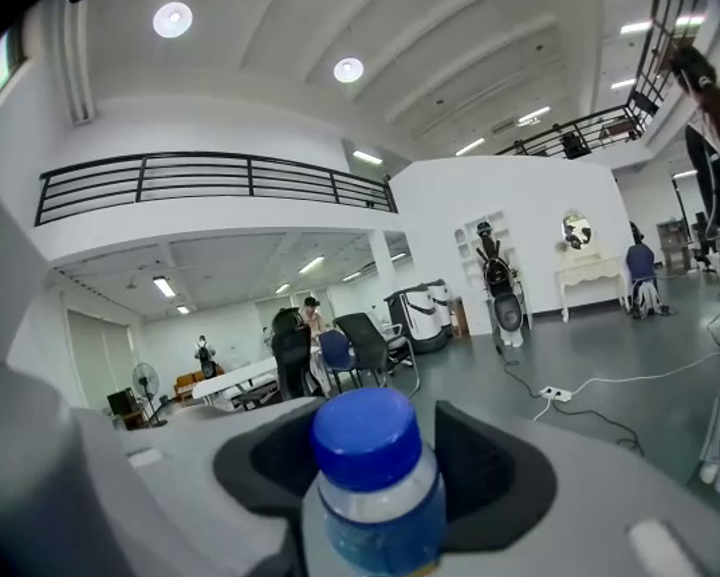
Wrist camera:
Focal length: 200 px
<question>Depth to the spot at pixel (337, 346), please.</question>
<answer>2.47 m</answer>
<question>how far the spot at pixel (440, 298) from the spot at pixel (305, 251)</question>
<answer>3.19 m</answer>
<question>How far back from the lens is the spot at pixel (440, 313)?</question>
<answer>3.48 m</answer>
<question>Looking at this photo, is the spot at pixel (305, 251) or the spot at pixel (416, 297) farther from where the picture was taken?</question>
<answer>the spot at pixel (305, 251)</answer>
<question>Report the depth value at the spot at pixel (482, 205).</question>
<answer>3.12 m</answer>
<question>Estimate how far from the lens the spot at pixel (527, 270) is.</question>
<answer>2.71 m</answer>
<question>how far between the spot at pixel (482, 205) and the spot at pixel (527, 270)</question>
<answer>1.38 m</answer>
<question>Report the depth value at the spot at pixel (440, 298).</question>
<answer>3.55 m</answer>
